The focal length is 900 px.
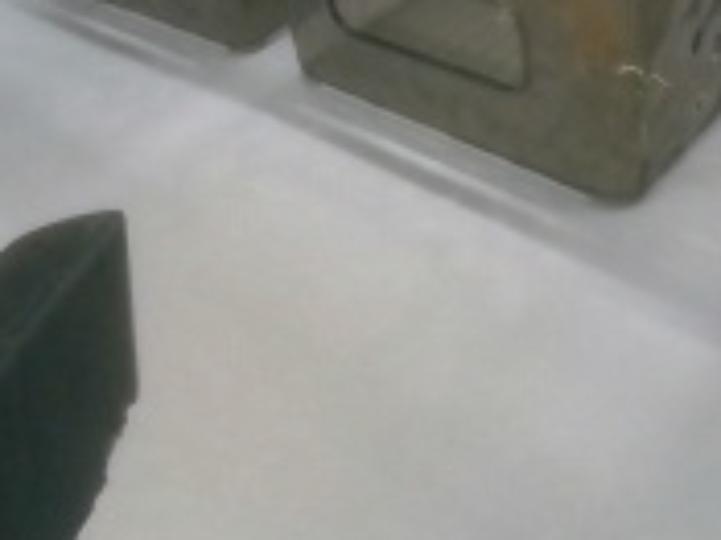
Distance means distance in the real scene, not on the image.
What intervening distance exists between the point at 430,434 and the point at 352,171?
11.1cm

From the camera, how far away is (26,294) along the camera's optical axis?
7.6 centimetres

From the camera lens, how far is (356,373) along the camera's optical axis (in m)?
0.24

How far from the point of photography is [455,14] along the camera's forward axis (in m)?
0.28

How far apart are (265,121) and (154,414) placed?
0.432 feet

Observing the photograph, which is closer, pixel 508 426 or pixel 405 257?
pixel 508 426

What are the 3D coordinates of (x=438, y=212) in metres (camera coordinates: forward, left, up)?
(0.285, -0.025, 0.019)

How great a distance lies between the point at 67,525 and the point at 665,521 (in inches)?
6.19

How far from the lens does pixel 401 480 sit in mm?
220

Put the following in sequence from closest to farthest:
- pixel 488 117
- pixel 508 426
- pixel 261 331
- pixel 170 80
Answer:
pixel 508 426
pixel 261 331
pixel 488 117
pixel 170 80

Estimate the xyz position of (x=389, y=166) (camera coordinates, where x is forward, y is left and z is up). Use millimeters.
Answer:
(305, -10, 36)

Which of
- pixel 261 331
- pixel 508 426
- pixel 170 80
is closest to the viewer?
pixel 508 426

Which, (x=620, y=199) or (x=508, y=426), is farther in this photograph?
(x=620, y=199)

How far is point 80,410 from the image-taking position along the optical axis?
8.0cm

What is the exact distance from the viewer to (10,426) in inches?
2.71

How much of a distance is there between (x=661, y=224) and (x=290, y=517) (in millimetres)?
136

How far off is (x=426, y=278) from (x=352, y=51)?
99 mm

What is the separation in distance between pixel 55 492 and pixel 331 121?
0.26m

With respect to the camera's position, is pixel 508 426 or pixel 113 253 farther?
pixel 508 426

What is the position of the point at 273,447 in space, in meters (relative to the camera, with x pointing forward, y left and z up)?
(0.233, 0.022, -0.045)

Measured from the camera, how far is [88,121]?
1.169 feet

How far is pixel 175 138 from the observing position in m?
0.34

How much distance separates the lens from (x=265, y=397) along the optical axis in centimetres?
24.5
